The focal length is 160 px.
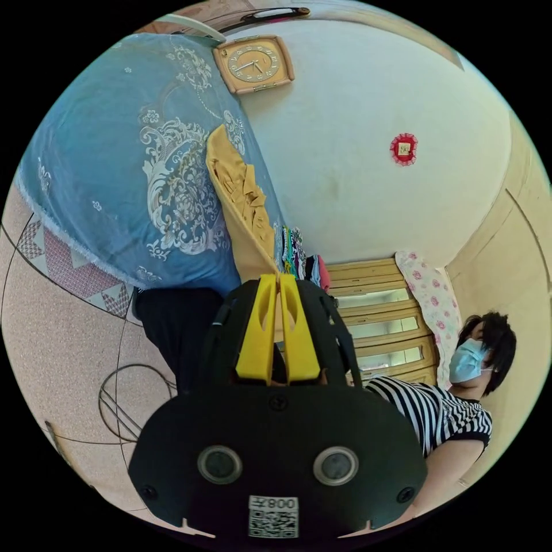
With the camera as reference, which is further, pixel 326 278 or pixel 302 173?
pixel 326 278

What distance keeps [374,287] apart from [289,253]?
4.227ft

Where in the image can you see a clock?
[253, 62]

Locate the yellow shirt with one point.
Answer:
[242, 213]

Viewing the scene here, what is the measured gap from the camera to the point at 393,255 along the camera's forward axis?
1.926m

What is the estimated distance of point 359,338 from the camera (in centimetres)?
164.4

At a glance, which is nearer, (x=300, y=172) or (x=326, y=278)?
(x=300, y=172)

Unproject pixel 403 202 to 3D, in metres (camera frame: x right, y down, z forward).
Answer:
(1.222, -0.741, 1.156)

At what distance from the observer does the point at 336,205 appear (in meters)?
1.319

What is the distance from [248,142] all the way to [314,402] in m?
1.058

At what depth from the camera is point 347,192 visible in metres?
1.177

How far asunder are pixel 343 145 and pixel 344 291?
157.7cm

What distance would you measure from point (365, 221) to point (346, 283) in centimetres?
81.2

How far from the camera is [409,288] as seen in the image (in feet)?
5.462

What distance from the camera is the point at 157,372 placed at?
0.608m

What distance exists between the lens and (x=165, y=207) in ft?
0.824

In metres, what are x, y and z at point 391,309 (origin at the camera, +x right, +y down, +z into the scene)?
(1.386, 0.356, 1.649)

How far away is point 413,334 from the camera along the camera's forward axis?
1.442 m

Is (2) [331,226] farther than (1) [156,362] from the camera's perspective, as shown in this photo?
Yes
